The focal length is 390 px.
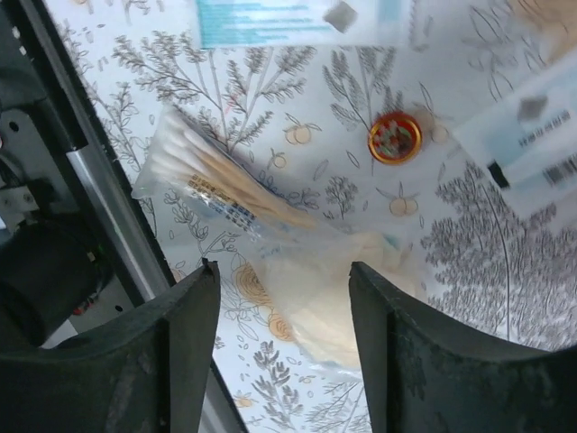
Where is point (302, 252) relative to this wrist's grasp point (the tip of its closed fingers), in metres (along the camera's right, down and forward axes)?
(0.010, 0.002, 0.094)

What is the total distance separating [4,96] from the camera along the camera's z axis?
0.23m

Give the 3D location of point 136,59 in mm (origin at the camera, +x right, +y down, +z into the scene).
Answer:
(-80, -82, 203)

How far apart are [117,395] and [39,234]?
8.59 inches

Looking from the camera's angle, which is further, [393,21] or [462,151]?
[462,151]

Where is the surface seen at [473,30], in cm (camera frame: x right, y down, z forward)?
(8.0, -8.0, 16.8)

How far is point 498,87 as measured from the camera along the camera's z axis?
0.18m

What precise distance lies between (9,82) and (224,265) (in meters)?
0.17

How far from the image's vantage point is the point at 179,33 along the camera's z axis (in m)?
0.19

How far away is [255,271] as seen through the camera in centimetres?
25.8

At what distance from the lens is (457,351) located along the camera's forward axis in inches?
2.51

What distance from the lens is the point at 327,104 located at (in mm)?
196

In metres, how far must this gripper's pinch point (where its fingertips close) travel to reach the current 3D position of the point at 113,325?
0.07

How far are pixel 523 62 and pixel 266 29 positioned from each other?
0.379 feet

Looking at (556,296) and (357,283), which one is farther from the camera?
(556,296)

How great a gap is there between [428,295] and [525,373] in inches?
8.24

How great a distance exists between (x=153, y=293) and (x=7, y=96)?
154mm

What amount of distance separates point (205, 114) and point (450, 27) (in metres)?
0.13

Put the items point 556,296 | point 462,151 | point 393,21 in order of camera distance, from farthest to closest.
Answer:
point 556,296 → point 462,151 → point 393,21

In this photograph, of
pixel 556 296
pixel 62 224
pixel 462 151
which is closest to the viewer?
pixel 462 151

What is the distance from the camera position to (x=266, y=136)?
0.21 m

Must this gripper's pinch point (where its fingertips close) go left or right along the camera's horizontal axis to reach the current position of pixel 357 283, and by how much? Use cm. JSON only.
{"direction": "right", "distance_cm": 2.5}

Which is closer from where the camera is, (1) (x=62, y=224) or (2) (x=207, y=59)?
(2) (x=207, y=59)

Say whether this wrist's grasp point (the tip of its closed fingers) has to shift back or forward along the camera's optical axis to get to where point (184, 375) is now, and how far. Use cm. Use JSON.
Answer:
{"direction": "back", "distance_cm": 5.1}

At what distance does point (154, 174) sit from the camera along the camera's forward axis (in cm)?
21.9

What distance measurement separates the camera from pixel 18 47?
21.0 centimetres

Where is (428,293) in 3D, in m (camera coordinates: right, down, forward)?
(0.087, 0.048, 0.241)
